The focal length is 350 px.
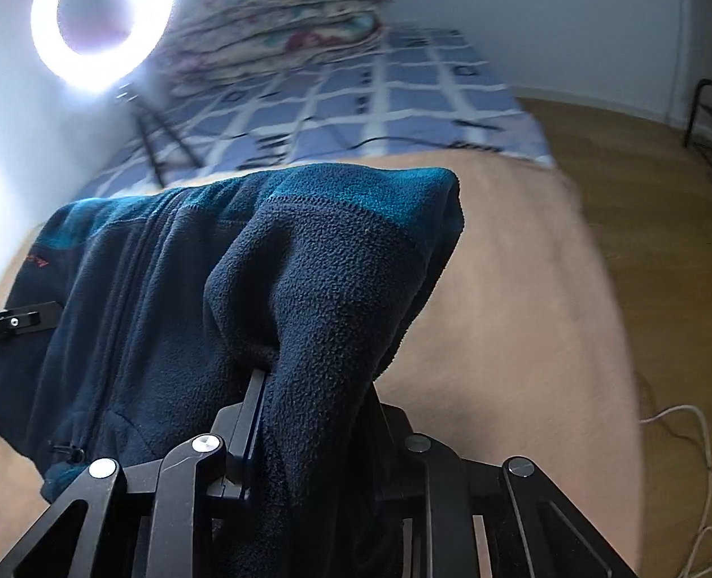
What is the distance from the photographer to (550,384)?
0.696 feet

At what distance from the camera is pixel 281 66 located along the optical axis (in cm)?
78.4

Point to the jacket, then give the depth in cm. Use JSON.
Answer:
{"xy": [148, 308], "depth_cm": 14.4}

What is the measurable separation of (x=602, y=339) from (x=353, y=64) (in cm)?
79.5

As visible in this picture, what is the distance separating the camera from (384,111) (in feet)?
1.720

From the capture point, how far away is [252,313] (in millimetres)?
117

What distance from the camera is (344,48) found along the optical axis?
29.53 inches

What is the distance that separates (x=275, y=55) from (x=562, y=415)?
97.0 centimetres

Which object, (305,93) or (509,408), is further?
(305,93)

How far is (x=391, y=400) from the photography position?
0.226 metres

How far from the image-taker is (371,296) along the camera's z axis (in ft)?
0.307

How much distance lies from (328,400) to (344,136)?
0.479m

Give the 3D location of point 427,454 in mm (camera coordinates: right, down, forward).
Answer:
(18, 39, 74)

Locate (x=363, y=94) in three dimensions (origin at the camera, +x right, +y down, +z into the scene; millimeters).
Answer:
(24, -369, 586)

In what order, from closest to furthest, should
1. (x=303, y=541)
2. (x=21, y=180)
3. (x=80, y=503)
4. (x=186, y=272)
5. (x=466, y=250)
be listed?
(x=80, y=503) → (x=303, y=541) → (x=186, y=272) → (x=466, y=250) → (x=21, y=180)

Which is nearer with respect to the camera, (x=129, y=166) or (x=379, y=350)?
(x=379, y=350)

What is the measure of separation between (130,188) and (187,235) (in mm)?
513

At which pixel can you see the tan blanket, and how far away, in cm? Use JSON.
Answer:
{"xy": [515, 336], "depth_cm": 24.0}

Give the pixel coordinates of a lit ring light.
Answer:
[103,9]

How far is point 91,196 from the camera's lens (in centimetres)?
55.0
